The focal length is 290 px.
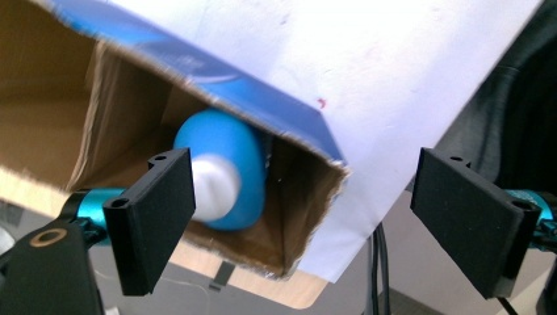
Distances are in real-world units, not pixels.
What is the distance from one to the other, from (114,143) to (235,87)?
98mm

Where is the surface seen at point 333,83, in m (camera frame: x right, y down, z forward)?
(0.059, -0.081, 0.311)

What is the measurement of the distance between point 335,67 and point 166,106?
7.49 inches

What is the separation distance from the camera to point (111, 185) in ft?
0.640

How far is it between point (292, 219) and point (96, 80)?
0.549 ft

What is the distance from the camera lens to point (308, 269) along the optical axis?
40.1cm

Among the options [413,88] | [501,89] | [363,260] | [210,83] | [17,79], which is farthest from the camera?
[363,260]

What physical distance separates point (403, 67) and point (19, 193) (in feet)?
1.620

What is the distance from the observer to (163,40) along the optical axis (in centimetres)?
23.0

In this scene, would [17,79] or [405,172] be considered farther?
[405,172]

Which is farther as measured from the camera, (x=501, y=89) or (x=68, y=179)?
(x=501, y=89)

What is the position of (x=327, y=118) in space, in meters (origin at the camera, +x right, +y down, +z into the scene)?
(0.056, -0.044, 0.326)

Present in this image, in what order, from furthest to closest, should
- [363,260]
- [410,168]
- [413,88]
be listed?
[363,260] → [410,168] → [413,88]

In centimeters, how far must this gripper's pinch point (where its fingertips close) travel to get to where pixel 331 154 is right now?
6.5

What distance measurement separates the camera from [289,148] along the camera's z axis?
0.331 m

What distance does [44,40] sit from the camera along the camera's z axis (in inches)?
9.69

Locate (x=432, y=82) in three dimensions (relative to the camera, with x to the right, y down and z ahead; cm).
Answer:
(16.9, -8.3, 31.0)

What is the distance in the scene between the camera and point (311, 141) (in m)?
0.174

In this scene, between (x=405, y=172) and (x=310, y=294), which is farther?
(x=310, y=294)

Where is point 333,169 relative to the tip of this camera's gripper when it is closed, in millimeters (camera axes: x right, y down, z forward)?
(27, 1, 79)

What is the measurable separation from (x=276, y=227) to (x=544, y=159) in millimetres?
367

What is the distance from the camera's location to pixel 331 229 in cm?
37.7

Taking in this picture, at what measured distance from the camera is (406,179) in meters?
0.352

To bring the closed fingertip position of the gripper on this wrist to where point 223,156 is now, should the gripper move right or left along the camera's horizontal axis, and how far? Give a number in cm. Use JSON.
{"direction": "left", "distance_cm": 4.2}

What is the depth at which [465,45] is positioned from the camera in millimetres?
297

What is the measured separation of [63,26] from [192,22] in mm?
115

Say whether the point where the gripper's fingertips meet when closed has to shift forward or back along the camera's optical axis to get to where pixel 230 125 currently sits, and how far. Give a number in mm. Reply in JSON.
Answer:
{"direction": "forward", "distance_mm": 72}
